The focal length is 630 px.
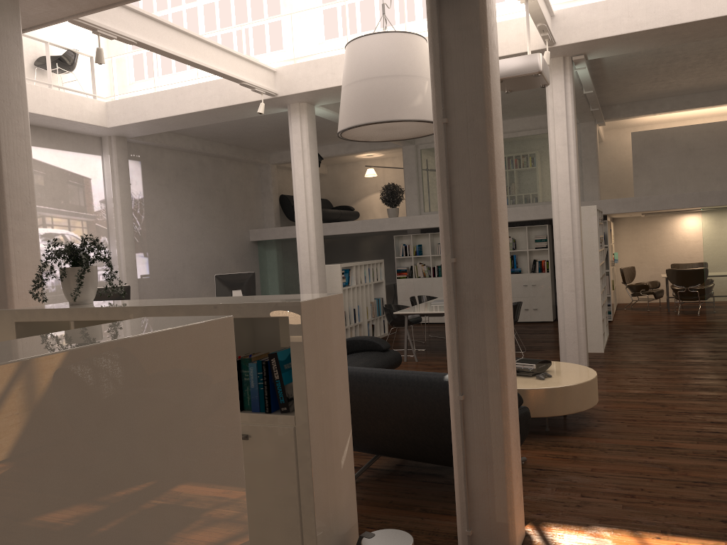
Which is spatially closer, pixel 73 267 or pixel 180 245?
pixel 73 267

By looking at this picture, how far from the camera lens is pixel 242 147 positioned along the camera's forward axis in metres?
18.2

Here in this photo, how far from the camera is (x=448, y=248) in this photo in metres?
4.34

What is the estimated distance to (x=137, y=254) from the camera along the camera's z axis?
14.7 m

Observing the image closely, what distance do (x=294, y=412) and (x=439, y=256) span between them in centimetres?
1418

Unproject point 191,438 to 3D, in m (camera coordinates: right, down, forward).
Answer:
(-0.71, 0.68, 2.59)

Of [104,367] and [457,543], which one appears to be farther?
[457,543]

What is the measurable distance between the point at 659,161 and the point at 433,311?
26.8 ft

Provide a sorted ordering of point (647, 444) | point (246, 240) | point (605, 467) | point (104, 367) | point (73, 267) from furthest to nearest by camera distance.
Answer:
point (246, 240) > point (647, 444) > point (605, 467) > point (73, 267) > point (104, 367)

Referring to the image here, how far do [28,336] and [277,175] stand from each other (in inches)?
652

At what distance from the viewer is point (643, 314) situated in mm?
16573

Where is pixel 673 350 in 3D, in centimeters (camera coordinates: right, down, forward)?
(556, 141, 1129)

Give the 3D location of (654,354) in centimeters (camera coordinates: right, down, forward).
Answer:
(513, 144, 1108)

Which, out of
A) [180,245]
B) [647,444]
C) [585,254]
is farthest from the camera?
[180,245]

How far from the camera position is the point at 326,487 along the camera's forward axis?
3.65 meters

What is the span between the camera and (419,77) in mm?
7522

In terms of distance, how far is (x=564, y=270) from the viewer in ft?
33.1

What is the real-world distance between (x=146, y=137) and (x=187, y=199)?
7.28 ft

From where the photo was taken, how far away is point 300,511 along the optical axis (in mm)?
3546

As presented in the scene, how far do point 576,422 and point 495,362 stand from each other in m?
3.66

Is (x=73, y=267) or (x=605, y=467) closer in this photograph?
(x=73, y=267)

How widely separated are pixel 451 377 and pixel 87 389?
277cm

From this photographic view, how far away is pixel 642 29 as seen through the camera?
8811 millimetres
